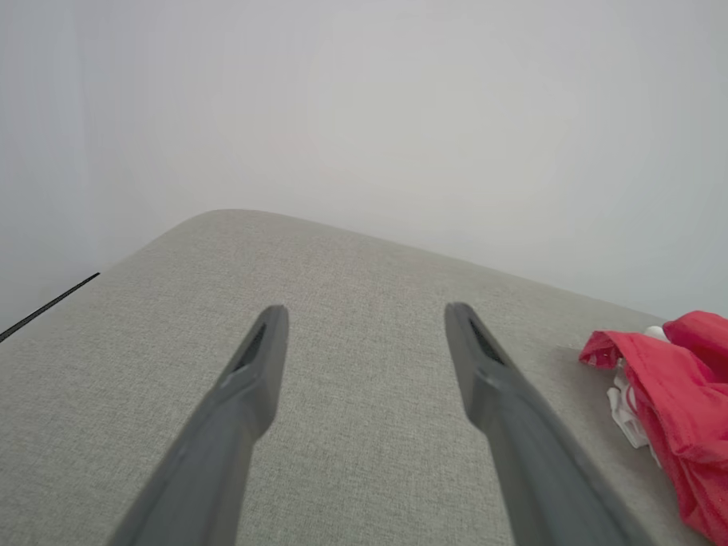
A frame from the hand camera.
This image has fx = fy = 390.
### What's the distance to pixel x=597, y=176 from the camera position?
~64.4cm

### Distance of pixel x=119, y=416 from the lens?
~24.2cm

### Pixel x=419, y=377 vs pixel x=247, y=13: is the first one nearer the camera?
yes

### How far back from the lens is pixel x=601, y=146?
~62.4cm

